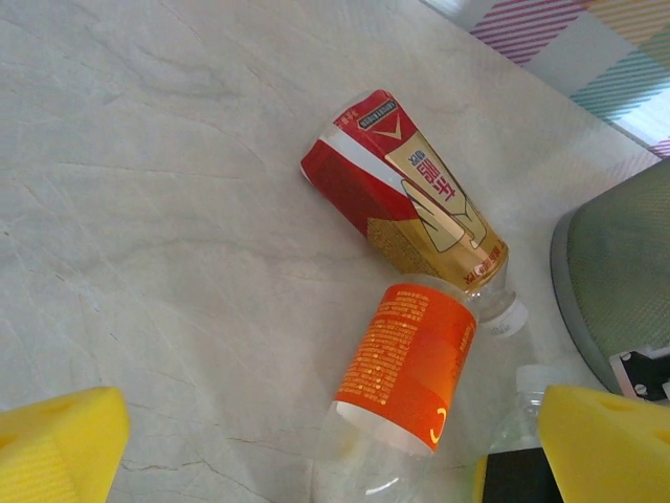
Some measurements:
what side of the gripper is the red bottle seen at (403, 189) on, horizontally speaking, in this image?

Right.

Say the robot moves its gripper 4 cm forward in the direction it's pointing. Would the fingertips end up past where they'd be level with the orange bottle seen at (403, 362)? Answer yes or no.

No.

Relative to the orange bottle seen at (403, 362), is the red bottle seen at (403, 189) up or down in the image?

Up.

